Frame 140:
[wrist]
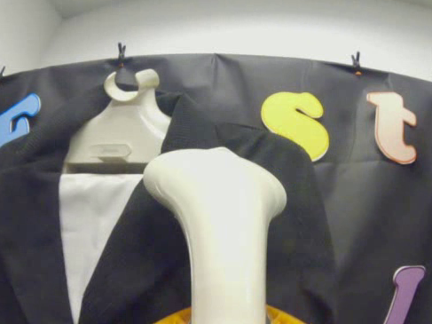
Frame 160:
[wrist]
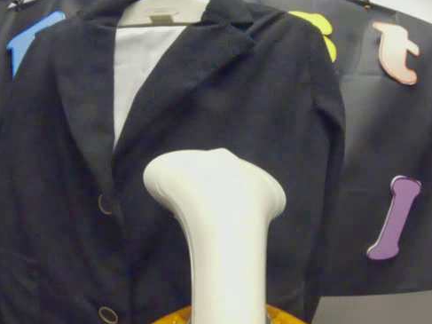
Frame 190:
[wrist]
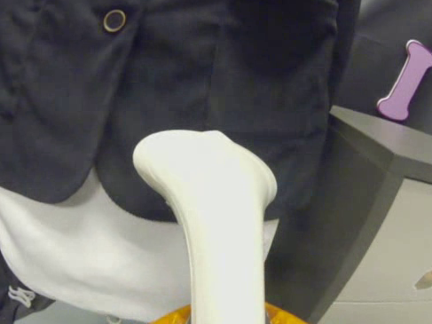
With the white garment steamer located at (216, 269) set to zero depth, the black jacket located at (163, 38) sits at 0.102m.
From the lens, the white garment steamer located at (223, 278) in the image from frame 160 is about 0.112m away.
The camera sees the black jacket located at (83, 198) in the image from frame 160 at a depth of 0.242m.
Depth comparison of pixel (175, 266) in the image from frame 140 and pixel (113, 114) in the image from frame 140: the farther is pixel (113, 114) in the image from frame 140.
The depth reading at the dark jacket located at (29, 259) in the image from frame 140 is 0.197m.
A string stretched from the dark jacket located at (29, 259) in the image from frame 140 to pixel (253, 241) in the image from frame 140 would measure 0.202m.
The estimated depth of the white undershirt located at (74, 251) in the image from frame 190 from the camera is 0.271m.
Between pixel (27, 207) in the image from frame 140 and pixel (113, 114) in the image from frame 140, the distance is 0.147m.
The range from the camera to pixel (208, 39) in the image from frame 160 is 0.283m.
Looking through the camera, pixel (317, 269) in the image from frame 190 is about 0.238m away.
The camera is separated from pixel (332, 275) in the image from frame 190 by 0.215m.
